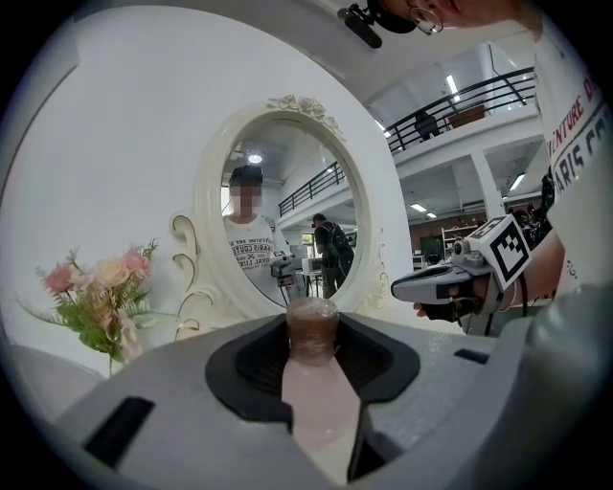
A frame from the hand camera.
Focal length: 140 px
From the camera, how far is the point at <228, 177>?
1. 10 inches
2. 18 inches
1.
which one closer to camera, the point at <233, 134> or the point at <255, 152>?
1. the point at <233, 134>
2. the point at <255, 152>
1.
How far away does the point at <219, 185> sit from the point where this was shot?
1. 15 inches
2. 4 inches
3. 6 inches
4. 9 inches
4.
Does the point at <366, 247> lie farther from the camera than the point at <195, 233>?
1. No
2. Yes
2.
How distant is the point at <228, 177> from the point at <195, 233>?
1. 5 inches
2. 2 inches
3. 3 inches
4. 9 inches
1.
What is the depth value of the point at <385, 280>?
1. 34 inches
2. 21 inches
3. 55 inches
2.
